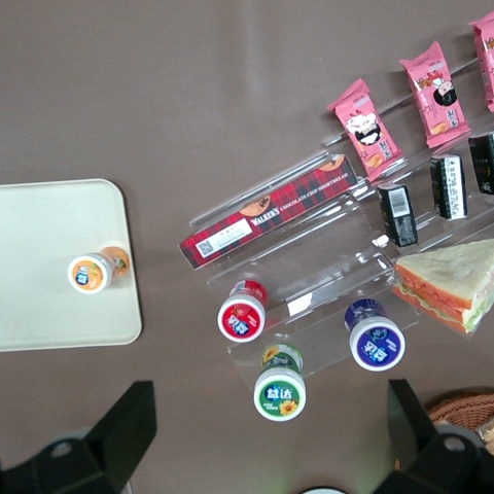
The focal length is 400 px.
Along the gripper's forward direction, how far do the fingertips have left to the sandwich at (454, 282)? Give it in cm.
23.5 cm
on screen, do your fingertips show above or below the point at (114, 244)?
below
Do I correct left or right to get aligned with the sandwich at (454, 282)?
right
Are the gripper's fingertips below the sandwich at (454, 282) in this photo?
yes
